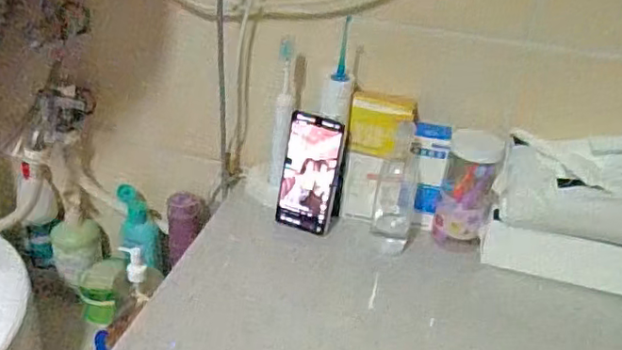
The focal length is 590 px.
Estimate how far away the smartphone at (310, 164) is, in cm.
76.4
